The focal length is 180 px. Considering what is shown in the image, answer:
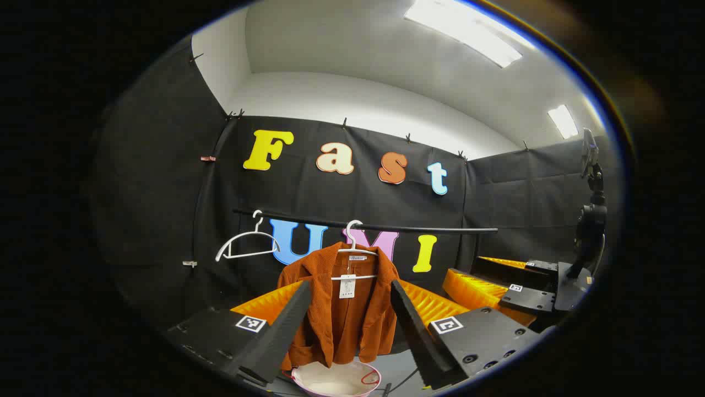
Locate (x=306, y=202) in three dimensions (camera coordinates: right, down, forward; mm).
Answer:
(-265, 6, 991)

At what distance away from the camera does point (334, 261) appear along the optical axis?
0.44m

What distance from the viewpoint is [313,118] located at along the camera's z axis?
118.0 centimetres

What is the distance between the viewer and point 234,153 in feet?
3.15

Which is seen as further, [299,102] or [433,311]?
[299,102]

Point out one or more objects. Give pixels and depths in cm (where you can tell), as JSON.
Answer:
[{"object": "laundry hamper", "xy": [335, 381]}, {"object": "rust-brown corduroy jacket", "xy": [330, 314], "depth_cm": 39.7}, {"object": "empty white hanger", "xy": [248, 246]}, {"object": "black rail", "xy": [432, 230], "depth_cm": 43.0}, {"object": "dark stand", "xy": [592, 221]}]

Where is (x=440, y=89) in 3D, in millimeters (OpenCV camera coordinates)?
(1139, -1656, 1622)

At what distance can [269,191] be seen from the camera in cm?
96.1

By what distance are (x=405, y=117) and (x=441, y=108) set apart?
0.63 m

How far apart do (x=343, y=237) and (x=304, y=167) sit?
1.741 ft

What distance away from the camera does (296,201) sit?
38.57 inches

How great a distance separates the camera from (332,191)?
103.6cm

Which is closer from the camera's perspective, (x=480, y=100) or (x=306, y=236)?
(x=306, y=236)

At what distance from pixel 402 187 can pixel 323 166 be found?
529 millimetres

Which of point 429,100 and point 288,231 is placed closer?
point 288,231

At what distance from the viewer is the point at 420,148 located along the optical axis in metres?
1.19

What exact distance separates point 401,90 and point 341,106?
94.1cm

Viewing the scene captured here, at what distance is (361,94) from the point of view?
65.67 inches
